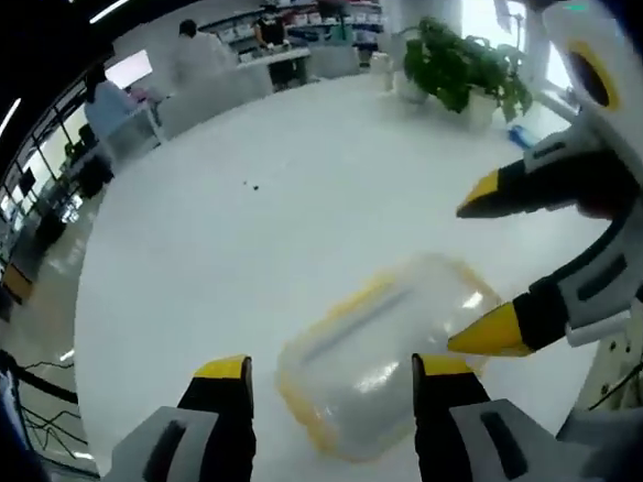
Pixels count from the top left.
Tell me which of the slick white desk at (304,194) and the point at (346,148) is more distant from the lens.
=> The point at (346,148)
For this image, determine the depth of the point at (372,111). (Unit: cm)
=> 58.3 centimeters
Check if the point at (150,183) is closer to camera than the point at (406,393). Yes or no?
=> No
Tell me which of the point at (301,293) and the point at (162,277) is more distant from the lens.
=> The point at (162,277)
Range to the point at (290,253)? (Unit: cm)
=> 30.9 centimeters
